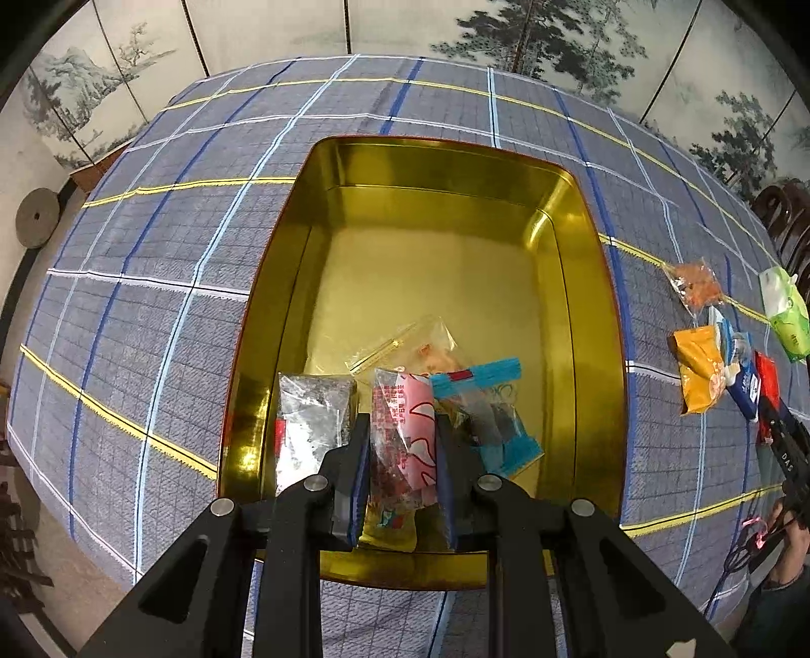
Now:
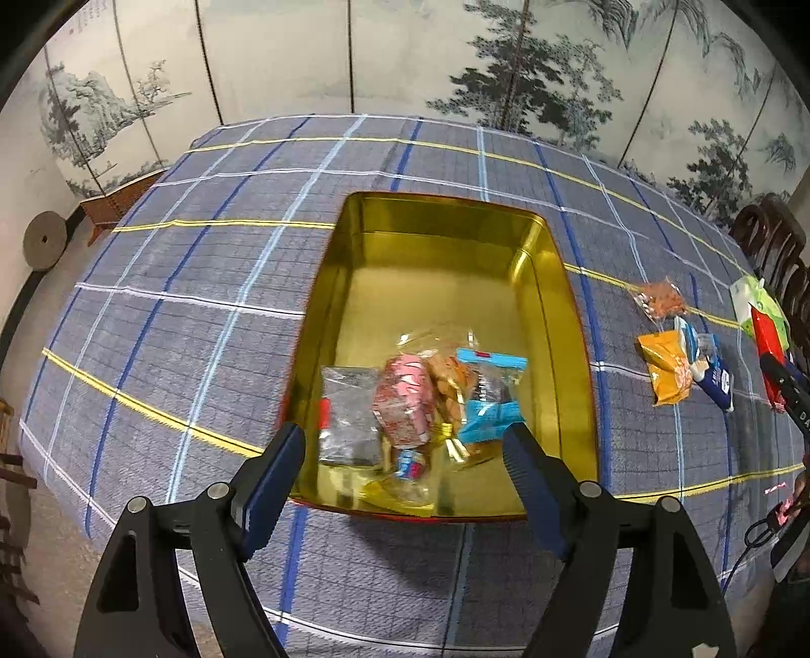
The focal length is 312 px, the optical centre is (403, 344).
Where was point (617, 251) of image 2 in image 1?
[649, 221]
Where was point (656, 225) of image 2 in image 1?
[688, 195]
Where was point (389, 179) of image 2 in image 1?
[379, 122]
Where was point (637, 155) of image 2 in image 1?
[659, 116]
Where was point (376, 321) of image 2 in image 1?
[352, 302]
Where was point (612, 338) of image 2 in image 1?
[644, 331]
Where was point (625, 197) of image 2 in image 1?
[656, 158]
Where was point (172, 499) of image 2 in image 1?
[141, 512]
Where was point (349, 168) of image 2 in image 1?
[333, 112]
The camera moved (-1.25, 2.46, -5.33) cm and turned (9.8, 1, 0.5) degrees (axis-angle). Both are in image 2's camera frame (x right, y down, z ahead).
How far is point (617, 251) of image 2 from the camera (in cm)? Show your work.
Match in image 1: (649, 221)
Lens distortion: too large to triangulate
Depth ~ 30.0 cm
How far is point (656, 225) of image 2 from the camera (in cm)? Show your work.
Match in image 1: (688, 195)
Lens distortion: too large to triangulate
Depth ~ 34.9 cm
